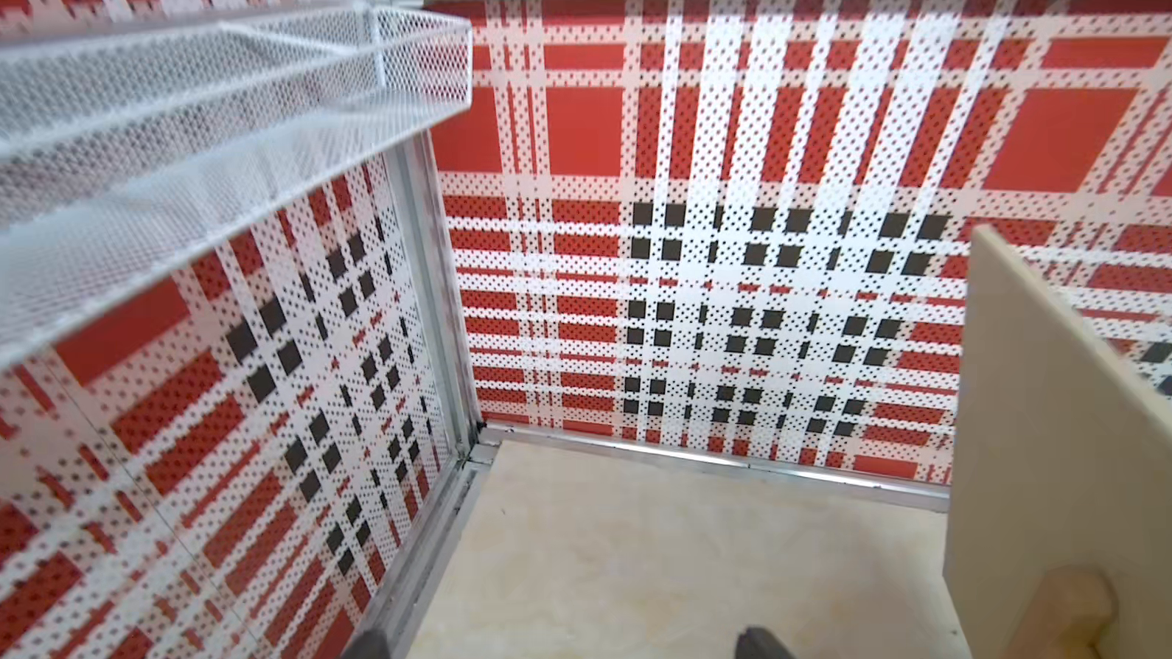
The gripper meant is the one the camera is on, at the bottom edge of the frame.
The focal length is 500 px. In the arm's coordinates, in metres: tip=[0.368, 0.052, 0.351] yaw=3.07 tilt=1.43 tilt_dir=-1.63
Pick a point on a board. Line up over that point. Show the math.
Board: pixel (1085, 476)
Spot straight below the gripper: below the picture
Gap right in the picture ≈ 0.209 m
Gap up in the picture ≈ 0.093 m
Picture right, in the arm's axes = (cos(yaw), sin(yaw)) = (cos(3.07), sin(3.07)) = (-0.997, 0.072)
Picture up, in the arm's axes = (-sin(yaw), cos(yaw)) = (-0.072, -0.997)
Move = gap right · picture right + gap up · picture up = 0.209 · (-0.997, 0.072) + 0.093 · (-0.072, -0.997) = (-0.215, -0.078) m
New position = tip + move = (0.368, 0.052) + (-0.215, -0.078) = (0.153, -0.026) m
Length of the move = √((-0.215)² + (-0.078)²) = 0.229 m
Lined up to begin with (within 0.02 m)? 0.229 ≥ 0.02, so no
